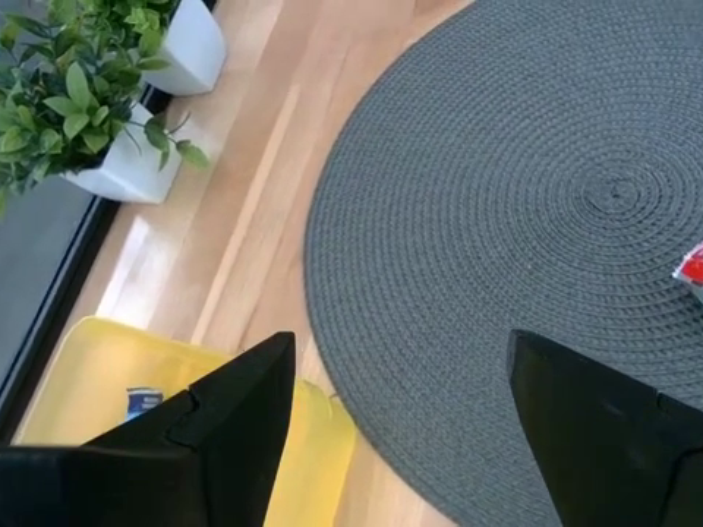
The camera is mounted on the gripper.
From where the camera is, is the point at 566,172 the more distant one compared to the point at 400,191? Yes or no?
No.
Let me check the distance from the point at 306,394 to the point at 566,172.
0.188 meters.
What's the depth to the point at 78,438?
0.297 meters.
